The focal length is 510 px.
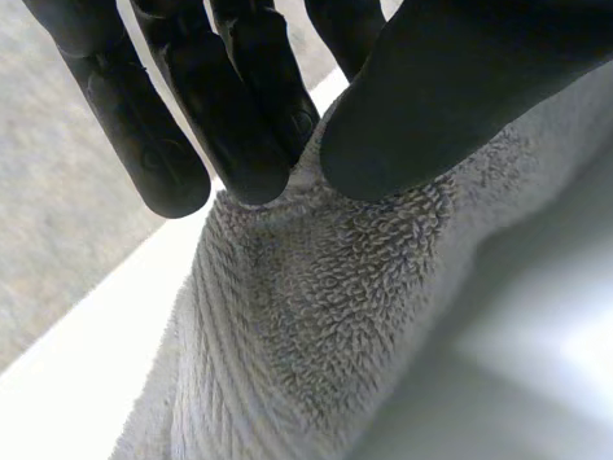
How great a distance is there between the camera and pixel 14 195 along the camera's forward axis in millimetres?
605

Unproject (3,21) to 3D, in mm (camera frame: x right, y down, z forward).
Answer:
(-350, -241, 577)

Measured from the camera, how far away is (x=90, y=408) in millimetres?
475

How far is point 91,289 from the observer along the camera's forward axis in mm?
658

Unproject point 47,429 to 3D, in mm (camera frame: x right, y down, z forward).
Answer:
(-242, 186, 482)

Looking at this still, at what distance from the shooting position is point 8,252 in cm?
61.0

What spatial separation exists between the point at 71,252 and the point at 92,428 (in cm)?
26.2

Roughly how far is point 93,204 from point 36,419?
0.261 m

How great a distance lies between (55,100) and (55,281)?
224 millimetres

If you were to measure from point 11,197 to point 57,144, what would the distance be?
0.083m

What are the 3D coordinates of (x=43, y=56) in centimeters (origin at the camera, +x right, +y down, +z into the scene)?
(-31.5, -20.8, 60.0)

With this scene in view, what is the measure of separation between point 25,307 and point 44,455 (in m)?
0.230

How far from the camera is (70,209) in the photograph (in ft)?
2.081

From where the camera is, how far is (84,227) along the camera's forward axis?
0.645 m

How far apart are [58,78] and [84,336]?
0.310 meters

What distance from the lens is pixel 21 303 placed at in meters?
0.624

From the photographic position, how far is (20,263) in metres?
0.617

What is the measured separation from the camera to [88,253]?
651 millimetres
